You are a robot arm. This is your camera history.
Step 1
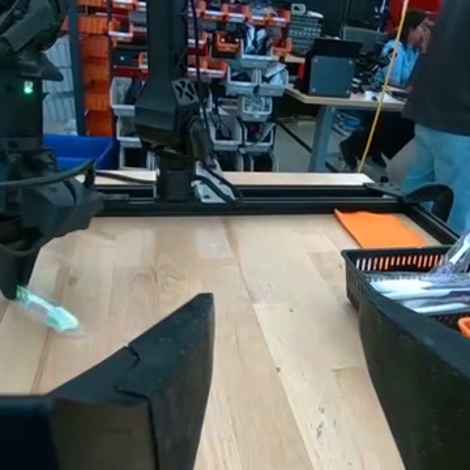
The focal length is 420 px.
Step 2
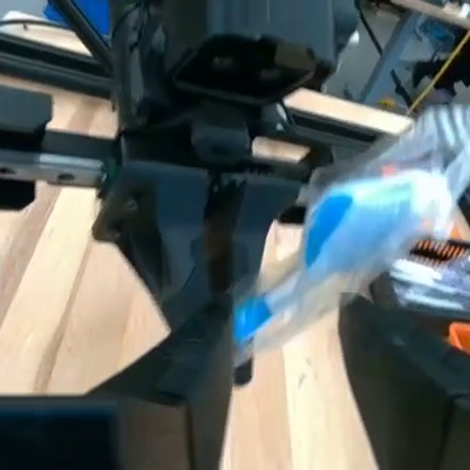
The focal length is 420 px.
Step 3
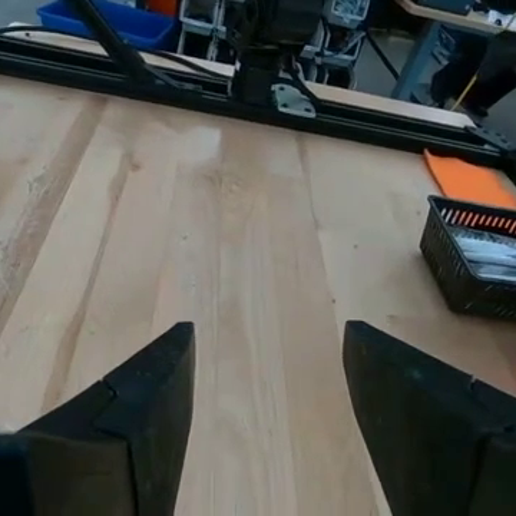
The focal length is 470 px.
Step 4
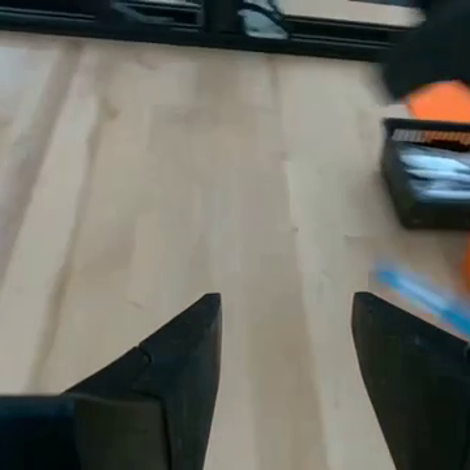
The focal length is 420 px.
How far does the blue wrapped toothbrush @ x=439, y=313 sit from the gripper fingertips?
28.8 cm
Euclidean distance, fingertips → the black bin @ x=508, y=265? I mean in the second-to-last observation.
36.7 cm
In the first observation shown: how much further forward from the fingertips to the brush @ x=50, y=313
23.6 cm
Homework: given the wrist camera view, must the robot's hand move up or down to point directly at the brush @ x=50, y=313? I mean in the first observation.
down
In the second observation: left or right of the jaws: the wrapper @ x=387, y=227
right
